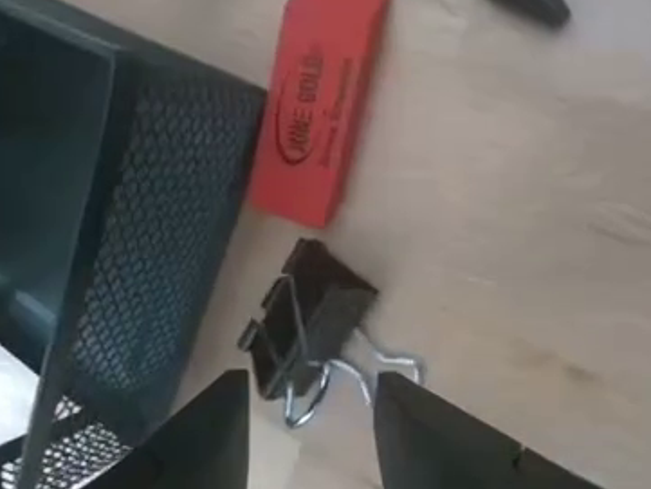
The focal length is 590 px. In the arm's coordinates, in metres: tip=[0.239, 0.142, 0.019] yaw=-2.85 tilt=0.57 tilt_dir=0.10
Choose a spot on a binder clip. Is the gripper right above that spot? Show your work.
Binder clip: at (321, 296)
Going straight down, the gripper lands at: (382, 346)
Offset right in the image ≈ -0.010 m
Offset up in the image ≈ 0.012 m
Image right, in the arm's axes = (cos(yaw), sin(yaw)) = (cos(-2.85), sin(-2.85)) = (-0.958, -0.287)
Image up, in the arm's axes = (-sin(yaw), cos(yaw)) = (0.287, -0.958)
Move = offset right * image right + offset up * image up = -0.010 * (-0.958, -0.287) + 0.012 * (0.287, -0.958) = (0.013, -0.009) m
New position = tip + move = (0.239, 0.142) + (0.013, -0.009) = (0.252, 0.133) m
Distance to move = sqrt(0.013^2 + (-0.009)^2) = 0.016 m
Lined up (within 0.02 m)? 0.016 < 0.02, so yes
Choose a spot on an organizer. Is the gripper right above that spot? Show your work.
Organizer: at (17, 156)
Going straight down, the gripper lands at: (382, 346)
Offset right in the image ≈ -0.116 m
Offset up in the image ≈ 0.040 m
Image right, in the arm's axes = (cos(yaw), sin(yaw)) = (cos(-2.85), sin(-2.85)) = (-0.958, -0.287)
Image up, in the arm's axes = (-sin(yaw), cos(yaw)) = (0.287, -0.958)
Move = offset right * image right + offset up * image up = -0.116 * (-0.958, -0.287) + 0.040 * (0.287, -0.958) = (0.123, -0.005) m
New position = tip + move = (0.239, 0.142) + (0.123, -0.005) = (0.362, 0.137) m
Distance to move = sqrt(0.123^2 + (-0.005)^2) = 0.123 m
Lined up (within 0.02 m)? 0.123 >= 0.02, so no
